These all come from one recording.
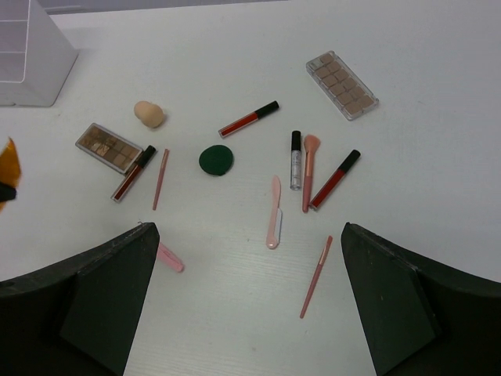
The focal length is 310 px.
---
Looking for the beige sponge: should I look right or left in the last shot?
left
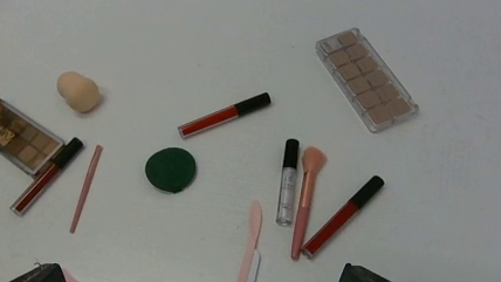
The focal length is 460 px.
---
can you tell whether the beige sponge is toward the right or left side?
left
